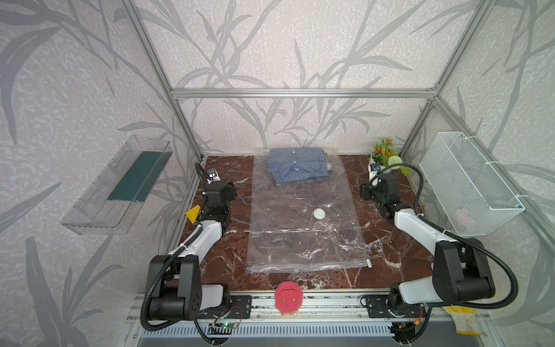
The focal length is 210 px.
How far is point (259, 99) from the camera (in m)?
1.01
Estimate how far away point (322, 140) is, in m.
1.20
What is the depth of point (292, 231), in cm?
92.9
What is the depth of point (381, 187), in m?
0.71
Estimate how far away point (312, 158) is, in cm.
115.6
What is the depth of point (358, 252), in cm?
87.7
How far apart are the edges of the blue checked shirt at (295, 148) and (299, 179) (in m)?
0.20
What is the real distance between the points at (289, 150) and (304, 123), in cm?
17.2
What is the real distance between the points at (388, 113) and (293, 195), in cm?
62.7
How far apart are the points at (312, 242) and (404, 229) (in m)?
0.40
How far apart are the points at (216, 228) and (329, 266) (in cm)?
47.0
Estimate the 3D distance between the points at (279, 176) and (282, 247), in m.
0.36
